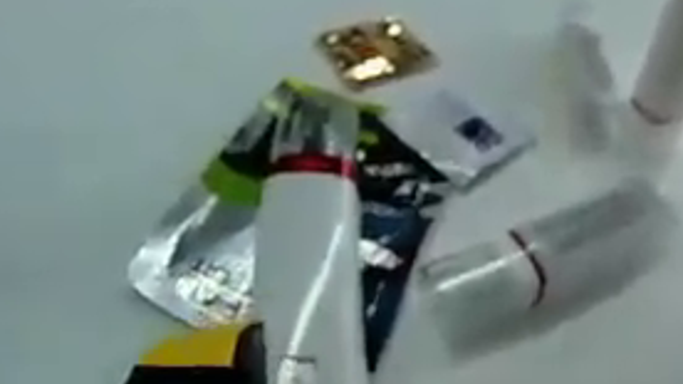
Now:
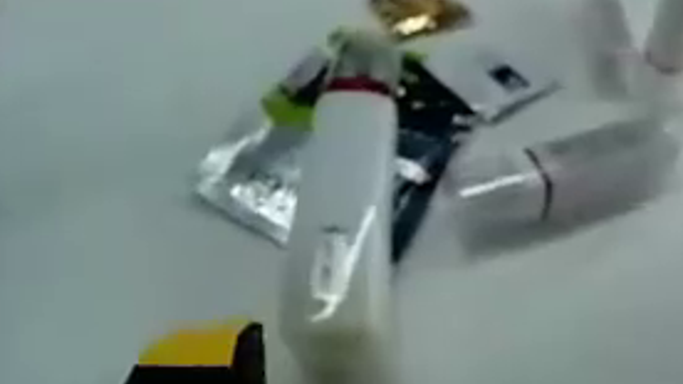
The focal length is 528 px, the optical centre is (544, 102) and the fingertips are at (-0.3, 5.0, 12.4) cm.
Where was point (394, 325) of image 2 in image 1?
out of view
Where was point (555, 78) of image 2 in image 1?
[532, 131]
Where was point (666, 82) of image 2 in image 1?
[655, 133]
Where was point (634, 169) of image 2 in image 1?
[631, 246]
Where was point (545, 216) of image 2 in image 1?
[536, 305]
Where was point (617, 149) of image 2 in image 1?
[613, 226]
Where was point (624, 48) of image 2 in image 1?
[607, 94]
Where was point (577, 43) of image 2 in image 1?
[554, 88]
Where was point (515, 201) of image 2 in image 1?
[502, 292]
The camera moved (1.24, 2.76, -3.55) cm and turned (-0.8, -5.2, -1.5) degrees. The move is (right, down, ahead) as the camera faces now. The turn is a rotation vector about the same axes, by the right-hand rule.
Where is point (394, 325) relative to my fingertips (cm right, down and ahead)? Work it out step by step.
Same point in image 1: out of view, so can't triangulate
Depth by eye ≈ 19.4 cm
Right of the camera ≈ -6.1 cm
Down from the camera ≈ 9.0 cm
From the fingertips = (right, down, depth) − fingertips = (-6.1, 9.0, 19.4) − (-0.3, 5.0, 12.4) = (-5.8, 4.0, 7.0) cm
Between the fingers? no
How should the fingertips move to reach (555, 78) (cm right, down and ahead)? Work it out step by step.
Same point in image 1: (532, 131)
Lens distortion: small
Without the rotation = (532, 131) rotated by (0.8, 5.2, 1.5) degrees = (579, 124)
Shift in y = 124 − 78 = 46 px
Pixels from centre = 124 − 102 = 22 px
Depth = (focal length × move down − pixels from centre × move ahead) ÷ shift = (528 × 2.76 − 22 × (-3.55)) ÷ 46 = (1457.28 − (-78.1)) ÷ 46 = 1535.38 ÷ 46 = 33.4 cm
Right of the camera = (x − centre x) × depth ÷ focal length = (555 − 544) × 33.4 ÷ 528 = 0.7 cm
Down from the camera = (y − centre y) × depth ÷ focal length = (78 − 102) × 33.4 ÷ 528 = -1.5 cm
From the fingertips = (right, down, depth) − fingertips = (0.7, -1.5, 33.4) − (-0.3, 5.0, 12.4) = (1.0, -6.5, 21.0) cm
Between the fingers? no
